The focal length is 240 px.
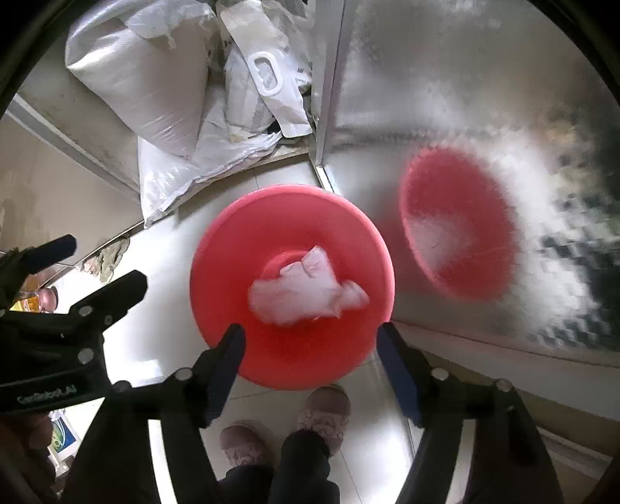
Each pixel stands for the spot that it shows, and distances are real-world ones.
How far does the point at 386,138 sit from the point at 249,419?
0.57 metres

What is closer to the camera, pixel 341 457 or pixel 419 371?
pixel 419 371

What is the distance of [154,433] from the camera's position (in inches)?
15.92

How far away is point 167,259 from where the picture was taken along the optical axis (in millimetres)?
463

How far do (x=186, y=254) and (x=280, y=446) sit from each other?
49.4 cm

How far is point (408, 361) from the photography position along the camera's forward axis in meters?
0.08

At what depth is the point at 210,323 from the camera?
0.786ft

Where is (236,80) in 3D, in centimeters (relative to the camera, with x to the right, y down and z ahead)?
(-11.8, -28.0, 26.1)

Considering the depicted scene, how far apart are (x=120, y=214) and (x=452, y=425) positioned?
1.746 feet

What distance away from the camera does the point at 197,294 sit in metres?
0.23

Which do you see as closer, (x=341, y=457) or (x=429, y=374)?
(x=429, y=374)

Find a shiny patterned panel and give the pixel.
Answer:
(464, 77)

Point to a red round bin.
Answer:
(231, 240)

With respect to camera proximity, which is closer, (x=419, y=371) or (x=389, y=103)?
(x=419, y=371)

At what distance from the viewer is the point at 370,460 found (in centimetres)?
42.0

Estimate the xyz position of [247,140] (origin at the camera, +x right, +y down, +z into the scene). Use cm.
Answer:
(-11.4, -21.5, 35.2)

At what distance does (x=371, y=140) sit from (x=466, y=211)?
0.434ft

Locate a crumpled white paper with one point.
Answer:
(306, 295)

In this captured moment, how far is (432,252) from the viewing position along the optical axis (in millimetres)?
185

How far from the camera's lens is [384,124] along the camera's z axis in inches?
6.91
